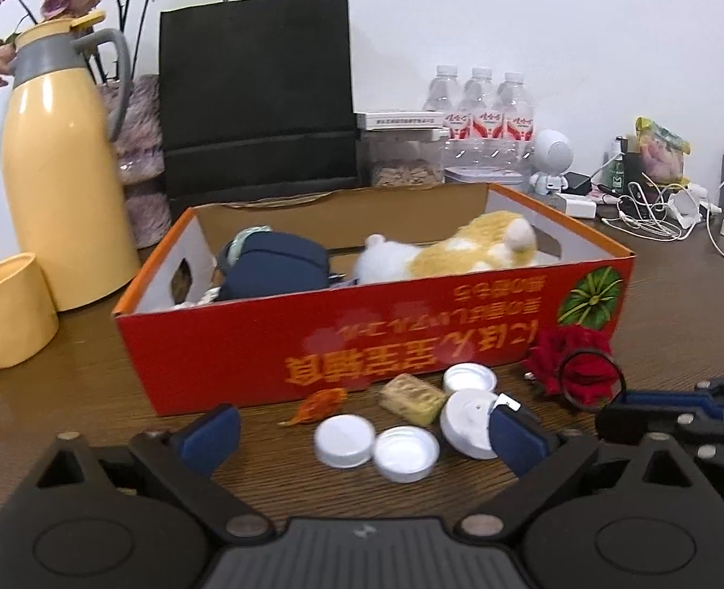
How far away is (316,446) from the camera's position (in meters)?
0.186

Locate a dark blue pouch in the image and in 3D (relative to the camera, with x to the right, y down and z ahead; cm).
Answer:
(280, 269), at (-5.3, -1.7, 25.6)

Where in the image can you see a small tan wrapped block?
[410,400]

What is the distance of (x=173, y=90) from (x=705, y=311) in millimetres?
667

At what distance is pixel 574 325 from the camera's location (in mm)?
225

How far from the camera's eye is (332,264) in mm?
402

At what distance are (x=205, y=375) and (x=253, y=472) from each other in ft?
0.193

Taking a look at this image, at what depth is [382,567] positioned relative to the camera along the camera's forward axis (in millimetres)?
46

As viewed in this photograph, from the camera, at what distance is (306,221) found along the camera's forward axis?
15.99 inches

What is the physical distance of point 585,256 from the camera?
0.282 meters

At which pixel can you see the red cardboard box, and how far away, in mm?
(345,344), 210 mm

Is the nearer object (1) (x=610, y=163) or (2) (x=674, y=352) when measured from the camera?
(2) (x=674, y=352)

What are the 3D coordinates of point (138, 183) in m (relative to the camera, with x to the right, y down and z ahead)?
(-0.300, -0.152, 0.462)

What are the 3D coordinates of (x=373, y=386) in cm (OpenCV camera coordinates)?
(0.7, 5.4, 23.2)

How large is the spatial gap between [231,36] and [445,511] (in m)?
0.535

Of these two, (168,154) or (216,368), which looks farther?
(168,154)

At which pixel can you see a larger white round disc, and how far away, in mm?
(465, 422), 181 mm

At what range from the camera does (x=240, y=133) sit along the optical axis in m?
0.467

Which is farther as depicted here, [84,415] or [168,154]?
[168,154]

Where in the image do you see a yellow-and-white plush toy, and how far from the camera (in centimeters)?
(450, 251), 23.4 centimeters

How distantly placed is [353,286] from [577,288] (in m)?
0.145

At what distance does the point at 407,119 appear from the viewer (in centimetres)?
44.4

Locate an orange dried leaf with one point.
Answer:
(320, 404)
